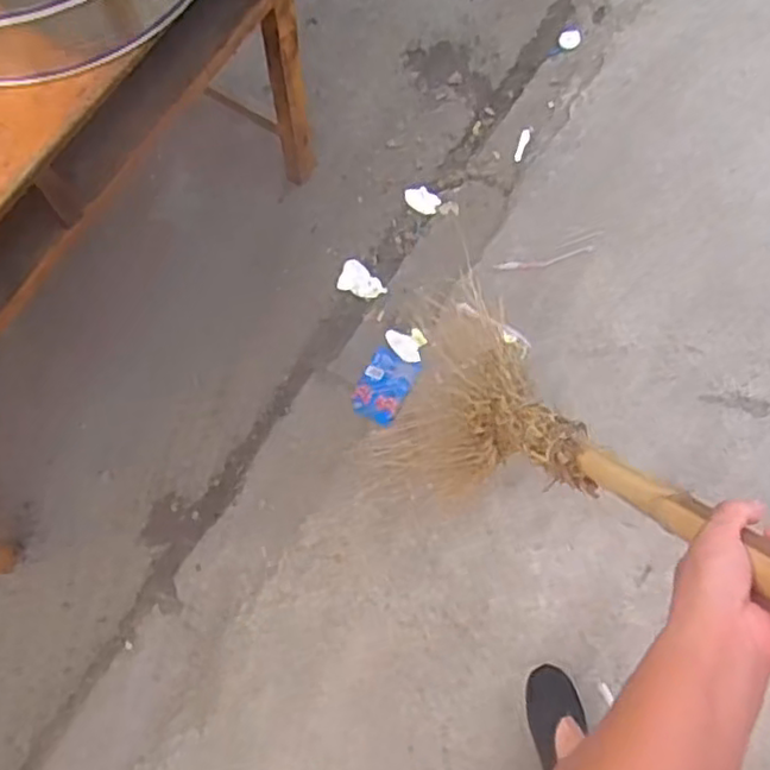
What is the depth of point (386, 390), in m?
1.39
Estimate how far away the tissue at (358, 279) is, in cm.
148.4
